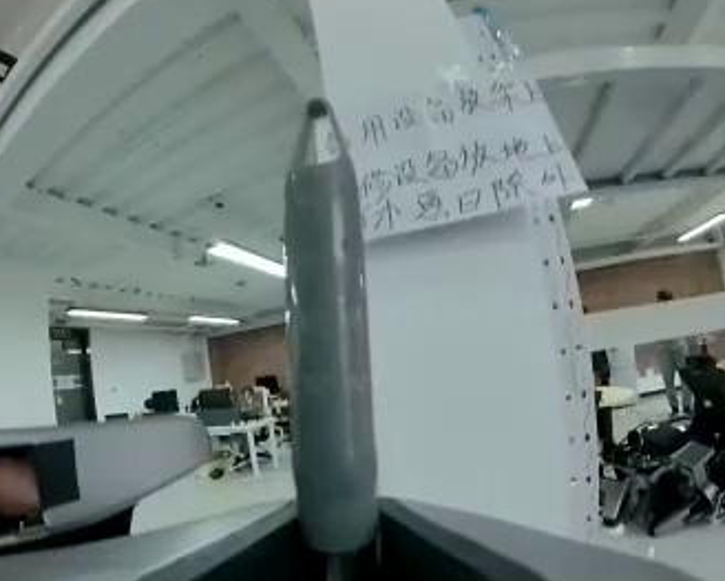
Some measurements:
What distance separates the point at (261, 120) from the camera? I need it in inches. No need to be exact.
70in, roughly.
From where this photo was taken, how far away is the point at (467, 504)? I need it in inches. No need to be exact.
13in from the camera.
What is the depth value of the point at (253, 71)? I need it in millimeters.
Roughly 1449mm from the viewpoint.
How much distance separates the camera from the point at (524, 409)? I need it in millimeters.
The point at (524, 409) sits about 320mm away.
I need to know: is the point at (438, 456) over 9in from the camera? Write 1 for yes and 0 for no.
1
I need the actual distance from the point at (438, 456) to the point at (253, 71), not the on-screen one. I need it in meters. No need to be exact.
It comes to 1.78m.
